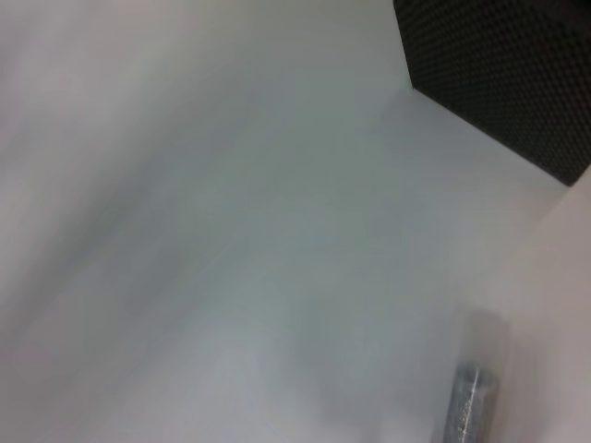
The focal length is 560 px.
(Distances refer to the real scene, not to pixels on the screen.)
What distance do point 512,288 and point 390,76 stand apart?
9.5 centimetres

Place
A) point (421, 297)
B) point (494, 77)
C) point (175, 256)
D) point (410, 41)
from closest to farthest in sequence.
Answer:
point (494, 77), point (410, 41), point (421, 297), point (175, 256)

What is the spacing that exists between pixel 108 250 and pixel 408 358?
137mm

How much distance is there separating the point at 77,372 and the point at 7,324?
43mm

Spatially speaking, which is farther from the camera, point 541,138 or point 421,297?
point 421,297

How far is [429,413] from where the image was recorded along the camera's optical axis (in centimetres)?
20.2

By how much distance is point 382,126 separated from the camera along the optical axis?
0.733 feet

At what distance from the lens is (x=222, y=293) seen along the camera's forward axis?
0.757 feet

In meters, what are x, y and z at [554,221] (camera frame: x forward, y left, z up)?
(0.201, -0.090, 0.001)

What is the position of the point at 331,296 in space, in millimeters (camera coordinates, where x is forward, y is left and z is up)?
(218, -11, -29)

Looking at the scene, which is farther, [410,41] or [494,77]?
[410,41]

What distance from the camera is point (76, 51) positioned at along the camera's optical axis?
270mm

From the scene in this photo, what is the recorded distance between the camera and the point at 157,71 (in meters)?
0.256

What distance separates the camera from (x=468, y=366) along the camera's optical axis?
200 millimetres

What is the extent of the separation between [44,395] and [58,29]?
0.173m

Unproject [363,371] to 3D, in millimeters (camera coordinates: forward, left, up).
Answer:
(211, -23, -56)

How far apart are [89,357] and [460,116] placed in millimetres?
183

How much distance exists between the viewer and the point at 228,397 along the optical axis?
223 mm

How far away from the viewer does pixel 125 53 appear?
0.860 feet

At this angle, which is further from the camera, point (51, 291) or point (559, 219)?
point (51, 291)

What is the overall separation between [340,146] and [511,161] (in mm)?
65

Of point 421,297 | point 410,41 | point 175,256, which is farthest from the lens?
point 175,256

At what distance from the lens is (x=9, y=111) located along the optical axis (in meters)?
0.276
